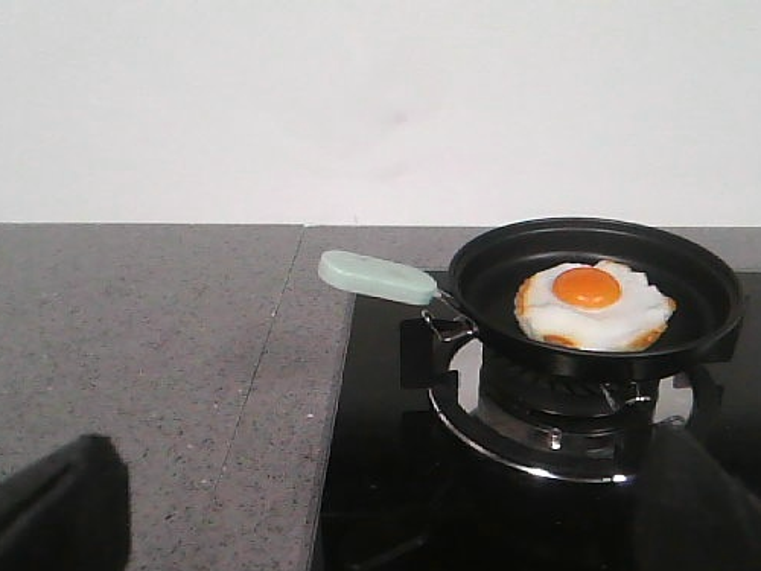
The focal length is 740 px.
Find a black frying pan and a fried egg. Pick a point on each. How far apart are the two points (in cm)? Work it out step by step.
Black frying pan: pixel (490, 267), depth ≈ 48.7 cm
Fried egg: pixel (603, 305), depth ≈ 43.2 cm
Offset across the image ≈ 6.5 cm
Depth offset = 48.7 - 43.2 = 5.5 cm
Distance = √(offset across the image² + depth offset²) = √(6.5² + 5.5²) = 8.5 cm
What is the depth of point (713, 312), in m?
0.427
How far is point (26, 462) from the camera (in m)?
0.433
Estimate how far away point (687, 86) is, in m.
0.642
